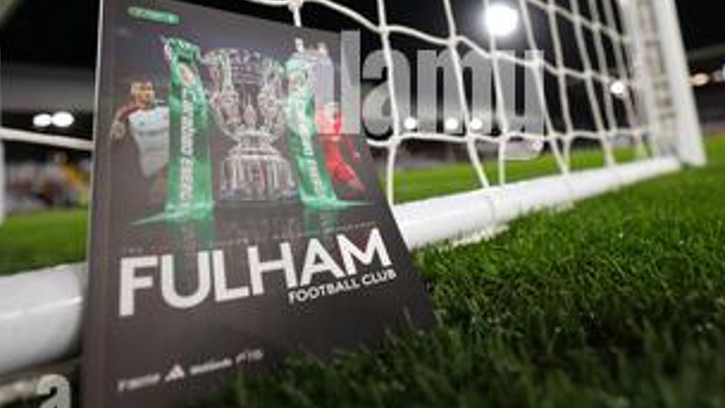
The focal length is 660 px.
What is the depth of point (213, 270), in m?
0.39
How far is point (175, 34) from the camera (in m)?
0.43
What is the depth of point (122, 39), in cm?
40.7
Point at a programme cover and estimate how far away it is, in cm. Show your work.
Position in the image: (230, 208)
Edge pixels: (220, 13), (230, 375)
Size in the image = √((230 - 220)² + (375 - 13)²) = 362 px
True size ≈ 22.5 cm
Depth = focal length × true size / size in the image = 660 × 22.5 / 362 = 41.0 cm
